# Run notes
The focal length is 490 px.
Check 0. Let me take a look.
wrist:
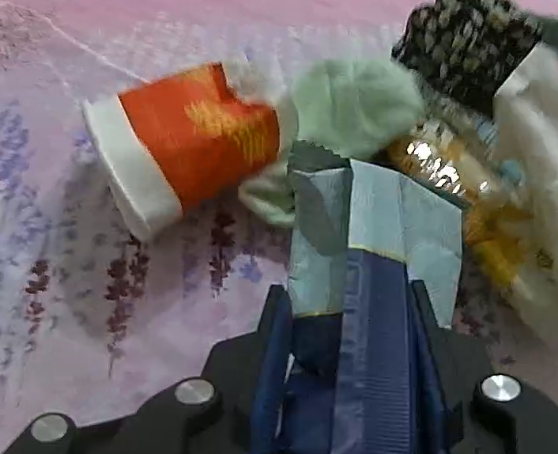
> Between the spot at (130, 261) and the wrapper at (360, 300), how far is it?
about 5.1 inches
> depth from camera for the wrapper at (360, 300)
about 4.1 inches
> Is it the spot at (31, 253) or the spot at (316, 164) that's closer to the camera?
the spot at (316, 164)
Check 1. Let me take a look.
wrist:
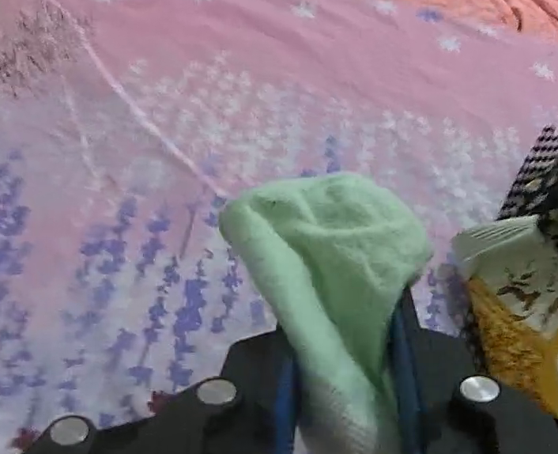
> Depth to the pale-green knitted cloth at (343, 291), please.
about 4.1 inches
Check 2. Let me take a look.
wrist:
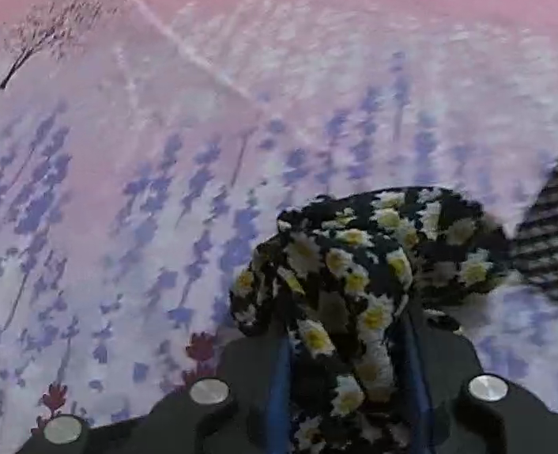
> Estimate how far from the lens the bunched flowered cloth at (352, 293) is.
about 3.7 inches
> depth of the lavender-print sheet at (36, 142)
about 8.1 inches
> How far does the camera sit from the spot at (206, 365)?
about 5.4 inches
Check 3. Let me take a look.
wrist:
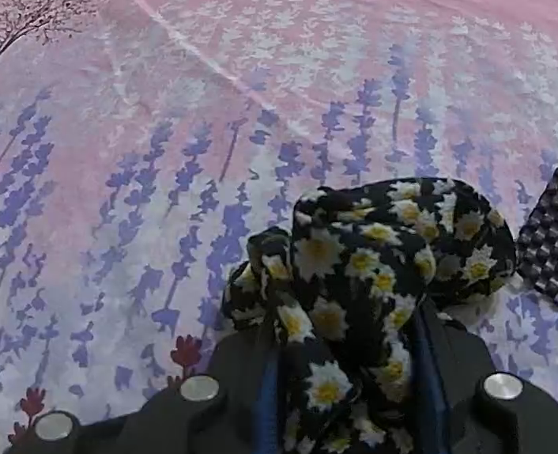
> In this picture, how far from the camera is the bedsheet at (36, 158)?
about 7.1 inches
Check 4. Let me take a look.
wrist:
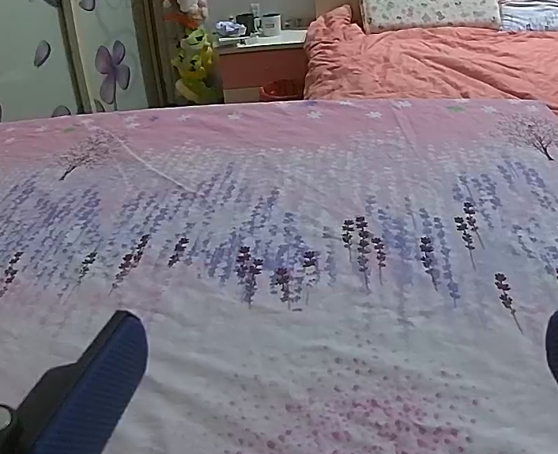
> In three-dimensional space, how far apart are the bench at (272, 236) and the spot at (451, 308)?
about 6.4 inches
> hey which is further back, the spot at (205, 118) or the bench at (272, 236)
the spot at (205, 118)
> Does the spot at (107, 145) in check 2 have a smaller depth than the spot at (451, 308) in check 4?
yes
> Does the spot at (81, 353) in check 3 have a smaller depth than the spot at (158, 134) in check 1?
yes
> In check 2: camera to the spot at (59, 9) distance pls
about 11.2 inches
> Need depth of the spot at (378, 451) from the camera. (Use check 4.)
about 9.8 inches
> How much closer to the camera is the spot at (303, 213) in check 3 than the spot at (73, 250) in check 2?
2.5 inches
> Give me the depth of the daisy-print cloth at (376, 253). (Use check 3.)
about 3.7 inches
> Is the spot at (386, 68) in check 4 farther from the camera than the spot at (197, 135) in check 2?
yes
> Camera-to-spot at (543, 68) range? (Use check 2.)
about 7.6 inches
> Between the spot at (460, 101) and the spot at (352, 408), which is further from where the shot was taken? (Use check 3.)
the spot at (460, 101)
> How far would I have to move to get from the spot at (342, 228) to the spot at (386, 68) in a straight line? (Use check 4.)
about 52.9 inches
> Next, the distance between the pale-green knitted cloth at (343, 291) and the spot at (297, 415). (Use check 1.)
about 1.1 inches
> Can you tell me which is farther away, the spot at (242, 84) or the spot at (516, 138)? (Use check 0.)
the spot at (242, 84)
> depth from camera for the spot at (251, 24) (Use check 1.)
about 12.3 inches
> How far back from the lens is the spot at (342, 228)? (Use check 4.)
about 16.2 inches
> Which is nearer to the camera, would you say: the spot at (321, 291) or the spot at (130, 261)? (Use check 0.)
the spot at (321, 291)
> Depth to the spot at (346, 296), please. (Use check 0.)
about 4.2 inches
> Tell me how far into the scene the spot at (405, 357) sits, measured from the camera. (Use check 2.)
about 3.5 inches
